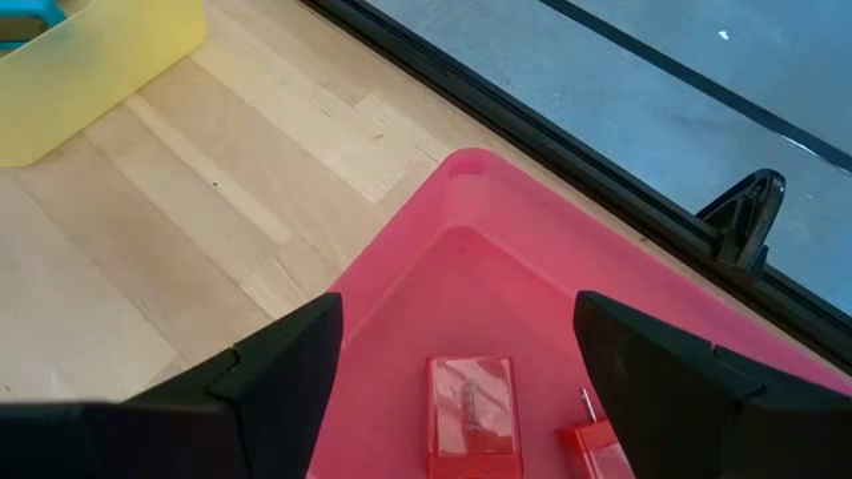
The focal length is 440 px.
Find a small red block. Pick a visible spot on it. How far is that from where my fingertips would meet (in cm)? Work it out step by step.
Where the fingertips would meet: pixel (466, 312), depth ≈ 10.9 cm
Small red block: pixel (474, 437), depth ≈ 20.3 cm
Forward = object depth − fingertip depth = 20.3 − 10.9 = 9.4 cm
Right of the fingertips ≈ 1.3 cm
Down from the fingertips ≈ 7.5 cm
Straight-line distance = √(forward² + right² + down²) = √(9.4² + 1.3² + 7.5²) = 12.1 cm
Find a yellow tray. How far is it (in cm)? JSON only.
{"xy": [87, 64], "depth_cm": 27.0}
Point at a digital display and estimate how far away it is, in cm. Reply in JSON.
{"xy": [21, 28], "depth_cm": 29.6}
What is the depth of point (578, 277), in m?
0.25
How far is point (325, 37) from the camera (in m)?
0.34
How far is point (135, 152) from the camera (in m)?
0.29
